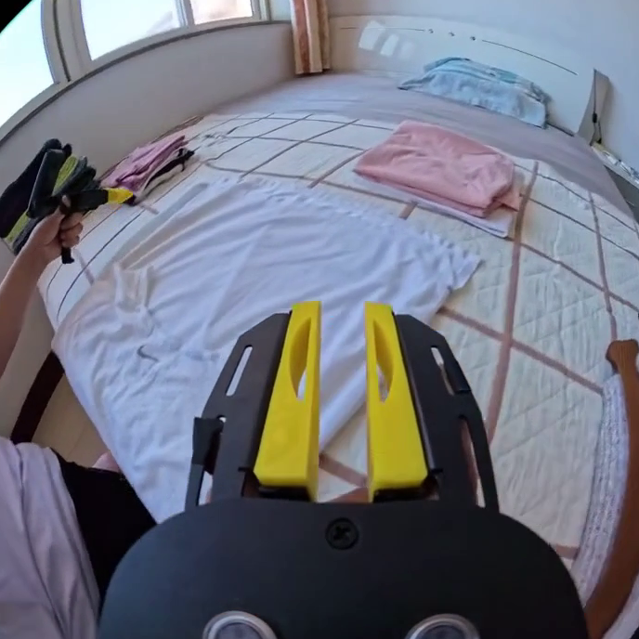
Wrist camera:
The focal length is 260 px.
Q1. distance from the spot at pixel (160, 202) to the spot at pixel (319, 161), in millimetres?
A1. 389 millimetres.

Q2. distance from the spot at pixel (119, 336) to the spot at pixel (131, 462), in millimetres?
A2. 182 millimetres.

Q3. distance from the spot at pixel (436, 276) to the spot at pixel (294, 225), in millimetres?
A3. 225 millimetres.

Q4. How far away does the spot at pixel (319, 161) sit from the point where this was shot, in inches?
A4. 20.8 inches.

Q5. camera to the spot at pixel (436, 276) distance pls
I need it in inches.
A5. 12.1 inches.

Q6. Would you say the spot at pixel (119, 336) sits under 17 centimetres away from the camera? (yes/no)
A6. No.

